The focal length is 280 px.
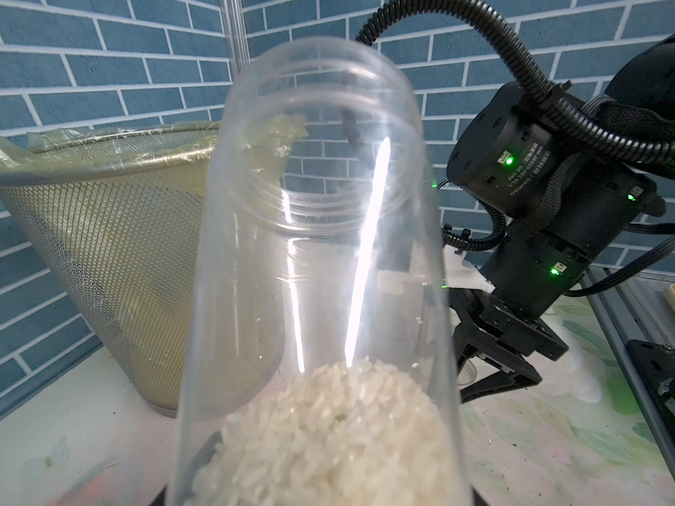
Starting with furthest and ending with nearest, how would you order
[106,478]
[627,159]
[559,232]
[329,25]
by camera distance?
[329,25], [106,478], [559,232], [627,159]

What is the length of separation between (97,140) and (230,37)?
16.93 inches

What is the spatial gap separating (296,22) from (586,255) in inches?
25.87

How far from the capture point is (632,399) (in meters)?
0.360

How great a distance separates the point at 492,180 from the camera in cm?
19.5

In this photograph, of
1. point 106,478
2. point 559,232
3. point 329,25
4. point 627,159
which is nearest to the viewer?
point 627,159

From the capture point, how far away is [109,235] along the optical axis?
209mm

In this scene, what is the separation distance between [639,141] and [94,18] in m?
0.625

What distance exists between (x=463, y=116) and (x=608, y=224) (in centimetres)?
43.9

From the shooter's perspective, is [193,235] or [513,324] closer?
[513,324]

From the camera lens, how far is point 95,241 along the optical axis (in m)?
0.210

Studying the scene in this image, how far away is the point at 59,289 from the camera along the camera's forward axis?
39.4cm

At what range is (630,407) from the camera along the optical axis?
35.0cm

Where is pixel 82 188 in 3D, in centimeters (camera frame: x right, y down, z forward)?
(-17.8, -4.2, 18.7)

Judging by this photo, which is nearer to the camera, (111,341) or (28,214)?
(28,214)

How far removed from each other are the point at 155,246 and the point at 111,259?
3.7cm

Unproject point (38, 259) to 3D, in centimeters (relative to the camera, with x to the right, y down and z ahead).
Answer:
(-42.4, 0.8, 36.7)

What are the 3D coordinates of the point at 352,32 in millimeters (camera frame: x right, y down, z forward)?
(26, -400, 584)

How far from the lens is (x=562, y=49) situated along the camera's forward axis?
0.494 metres

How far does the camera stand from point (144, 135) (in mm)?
378

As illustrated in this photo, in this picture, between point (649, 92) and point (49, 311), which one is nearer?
point (649, 92)

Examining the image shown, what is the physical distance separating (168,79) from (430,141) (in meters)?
0.516

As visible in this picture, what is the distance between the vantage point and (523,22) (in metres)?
0.500
